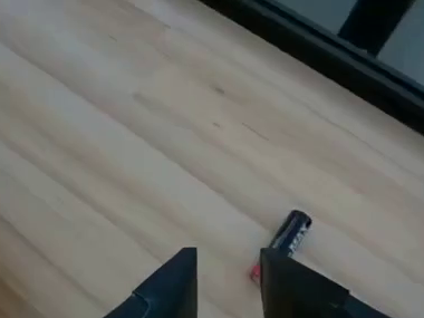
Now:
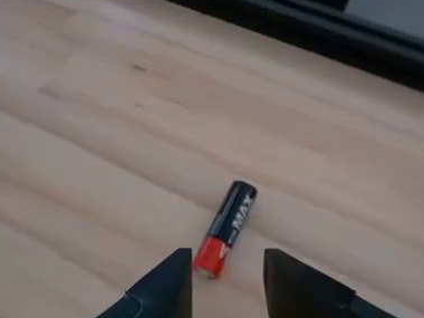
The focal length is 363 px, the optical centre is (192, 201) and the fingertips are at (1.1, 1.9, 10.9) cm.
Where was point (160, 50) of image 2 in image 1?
[240, 77]
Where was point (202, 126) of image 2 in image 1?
[269, 154]
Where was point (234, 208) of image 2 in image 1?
[292, 233]
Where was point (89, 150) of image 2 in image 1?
[171, 158]
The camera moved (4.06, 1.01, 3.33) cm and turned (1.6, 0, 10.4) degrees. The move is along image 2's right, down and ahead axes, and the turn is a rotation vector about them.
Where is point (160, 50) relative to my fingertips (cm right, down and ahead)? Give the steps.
Match in image 1: (240, 77)
Lens distortion: small
With the camera's turn undone = (240, 77) rotated by (-1.6, 0, -10.4) degrees = (218, 82)
Parallax in x = 218 - 160 = 58 px
Pixels from centre = 218 - 192 = 26 px
Depth = (focal length · move right - pixels from centre · move ahead) / parallax = (363 · 4.06 - 26 · 3.33) / 58 = (1473.78 - 86.58) / 58 = 1387.2 / 58 = 23.9 cm
Right of the camera = (x - centre x) · depth / focal length = (160 - 192) · 23.9 / 363 = -2.1 cm
Down from the camera = (y - centre y) · depth / focal length = (50 - 201) · 23.9 / 363 = -9.9 cm
Offset = (right, down, depth) - fingertips = (-2.1, -9.9, 23.9) - (1.1, 1.9, 10.9) = (-3.2, -11.8, 13.0) cm
Would closing now pinch that exact spot? no
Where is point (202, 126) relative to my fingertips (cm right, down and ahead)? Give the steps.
Match in image 1: (269, 154)
Lens distortion: small
With the camera's turn undone = (269, 154) rotated by (-1.6, 0, -10.4) degrees = (260, 151)
Parallax in x = 260 - 202 = 58 px
Pixels from centre = 260 - 192 = 68 px
Depth = (focal length · move right - pixels from centre · move ahead) / parallax = (363 · 4.06 - 68 · 3.33) / 58 = (1473.78 - 226.44) / 58 = 1247.34 / 58 = 21.5 cm
Right of the camera = (x - centre x) · depth / focal length = (202 - 192) · 21.5 / 363 = 0.6 cm
Down from the camera = (y - centre y) · depth / focal length = (126 - 201) · 21.5 / 363 = -4.4 cm
Offset = (right, down, depth) - fingertips = (0.6, -4.4, 21.5) - (1.1, 1.9, 10.9) = (-0.5, -6.3, 10.6) cm
Would closing now pinch that exact spot? no
